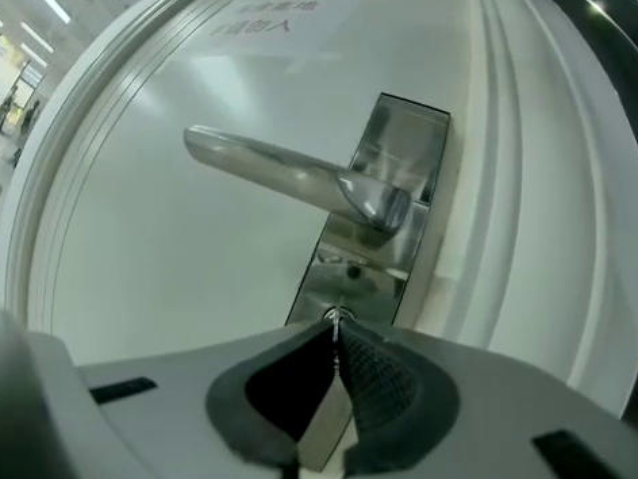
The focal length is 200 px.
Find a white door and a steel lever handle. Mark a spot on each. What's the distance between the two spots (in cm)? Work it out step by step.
White door: pixel (177, 272), depth ≈ 14.9 cm
Steel lever handle: pixel (285, 169), depth ≈ 9.3 cm
Gap across the image ≈ 13.4 cm
Depth gap = 14.9 - 9.3 = 5.6 cm
Straight-line distance = √(gap across the image² + depth gap²) = √(13.4² + 5.6²) = 14.5 cm
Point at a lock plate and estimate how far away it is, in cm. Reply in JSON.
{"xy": [404, 142], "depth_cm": 15.7}
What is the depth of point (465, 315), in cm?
9.6
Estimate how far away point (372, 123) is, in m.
0.17
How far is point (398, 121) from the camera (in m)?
0.16
